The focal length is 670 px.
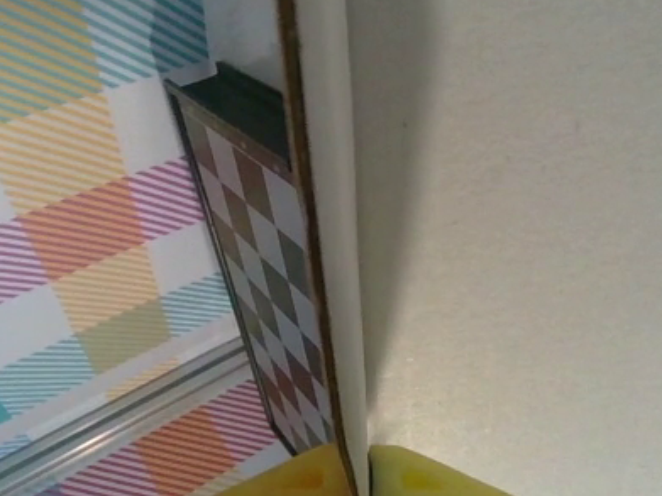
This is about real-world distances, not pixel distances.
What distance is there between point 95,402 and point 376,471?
742 millimetres

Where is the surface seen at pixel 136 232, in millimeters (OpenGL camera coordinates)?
(-173, 14, -598)

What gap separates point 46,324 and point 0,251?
0.371 ft

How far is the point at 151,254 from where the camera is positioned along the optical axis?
633 mm

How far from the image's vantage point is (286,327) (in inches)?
17.96

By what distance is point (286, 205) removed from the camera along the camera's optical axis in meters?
0.358

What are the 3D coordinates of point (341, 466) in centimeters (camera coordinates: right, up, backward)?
(0.1, -2.7, -8.2)

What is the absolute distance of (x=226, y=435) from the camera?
2.588 ft

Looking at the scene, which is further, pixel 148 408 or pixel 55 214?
pixel 148 408

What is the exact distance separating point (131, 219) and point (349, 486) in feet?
1.765

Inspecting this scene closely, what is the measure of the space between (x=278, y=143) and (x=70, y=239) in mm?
287

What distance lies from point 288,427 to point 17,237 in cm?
27.3

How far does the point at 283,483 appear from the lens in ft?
0.260

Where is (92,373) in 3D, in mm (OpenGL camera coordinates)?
(-253, -133, -716)

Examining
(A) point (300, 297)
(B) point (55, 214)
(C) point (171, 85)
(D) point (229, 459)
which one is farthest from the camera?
(D) point (229, 459)

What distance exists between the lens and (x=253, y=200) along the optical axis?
0.404 metres

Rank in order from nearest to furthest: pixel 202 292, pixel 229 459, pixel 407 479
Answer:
pixel 407 479 < pixel 202 292 < pixel 229 459

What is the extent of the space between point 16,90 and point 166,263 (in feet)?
0.822

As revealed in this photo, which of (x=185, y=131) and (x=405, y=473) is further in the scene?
(x=185, y=131)

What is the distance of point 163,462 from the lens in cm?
76.7

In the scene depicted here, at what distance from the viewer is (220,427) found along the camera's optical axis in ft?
2.605

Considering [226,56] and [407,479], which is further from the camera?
[226,56]

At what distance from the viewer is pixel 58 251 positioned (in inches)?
22.17
